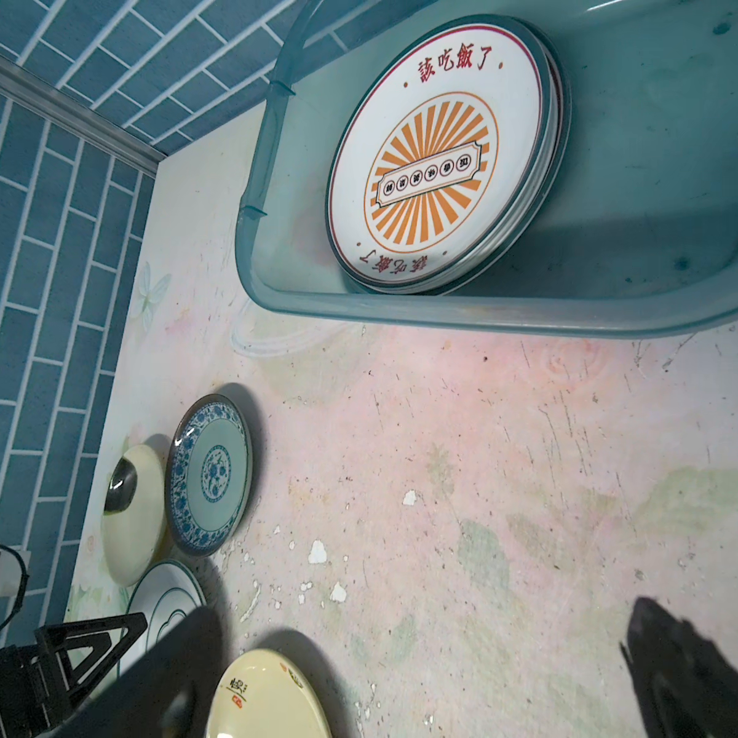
Prompt: To slide the teal floral plate near (208, 470) to the nearest side edge of the photo, which way should it move, right or left?
A: right B: left
Response: B

Prompt: Nudging the teal floral plate near (208, 470) so it sits further from the image's vertical centre line means moving it which way, right or left?
A: right B: left
Response: B

